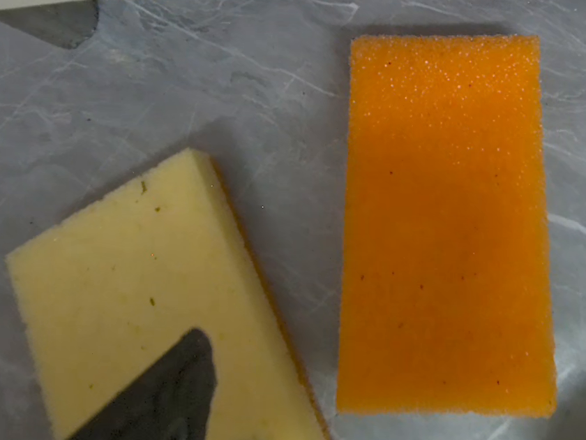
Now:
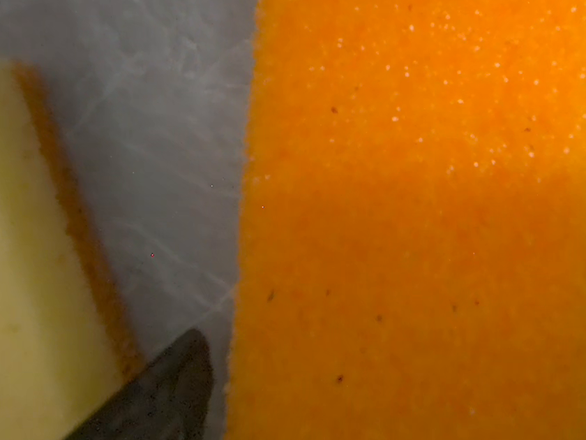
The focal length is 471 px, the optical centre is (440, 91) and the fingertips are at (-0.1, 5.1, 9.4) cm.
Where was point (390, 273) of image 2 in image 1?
[426, 260]
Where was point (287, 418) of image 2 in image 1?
[372, 347]
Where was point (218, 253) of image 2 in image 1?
[321, 269]
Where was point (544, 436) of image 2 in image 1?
[519, 349]
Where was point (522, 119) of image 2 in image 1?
[492, 170]
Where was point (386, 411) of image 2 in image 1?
[428, 340]
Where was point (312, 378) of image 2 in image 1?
[385, 323]
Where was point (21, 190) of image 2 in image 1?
[220, 226]
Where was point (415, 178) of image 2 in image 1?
[437, 206]
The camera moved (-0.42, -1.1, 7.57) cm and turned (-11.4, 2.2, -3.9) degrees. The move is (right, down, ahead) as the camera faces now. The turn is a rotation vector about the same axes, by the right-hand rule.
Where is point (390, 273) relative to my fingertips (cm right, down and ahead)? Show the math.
In image 1: (426, 260)
Lens distortion: small
Without the rotation = (426, 260) rotated by (11.4, -2.2, 3.9) degrees = (401, 158)
Parallax in y = 158 - 273 = -115 px
Pixels from centre = 158 - 91 = 67 px
Depth = (focal length × move down - pixels from centre × move ahead) / parallax = (471 × (-1.1) - 67 × 7.57) / (-115) = (-518.1 - 507.19) / (-115) = -1025.29 / (-115) = 8.9 cm
Right of the camera ≈ -0.9 cm
Down from the camera ≈ 3.2 cm
Offset = (right, down, depth) - fingertips = (-0.9, 3.2, 8.9) - (-0.1, 5.1, 9.4) = (-0.8, -1.9, -0.5) cm
If I closed now, would that point be between the fingertips? no
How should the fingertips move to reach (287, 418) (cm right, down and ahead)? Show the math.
In image 1: (372, 347)
Lens distortion: small
Without the rotation = (372, 347) rotated by (11.4, -2.2, 3.9) degrees = (347, 232)
Parallax in y = 232 - 418 = -186 px
Pixels from centre = 232 - 91 = 141 px
Depth = (focal length × move down - pixels from centre × move ahead) / parallax = (471 × (-1.1) - 141 × 7.57) / (-186) = (-518.1 - 1067.37) / (-186) = -1585.47 / (-186) = 8.5 cm
Right of the camera ≈ -2.8 cm
Down from the camera ≈ 5.6 cm
Offset = (right, down, depth) - fingertips = (-2.8, 5.6, 8.5) - (-0.1, 5.1, 9.4) = (-2.7, 0.5, -0.9) cm
If I closed now, would that point be between the fingertips? maybe
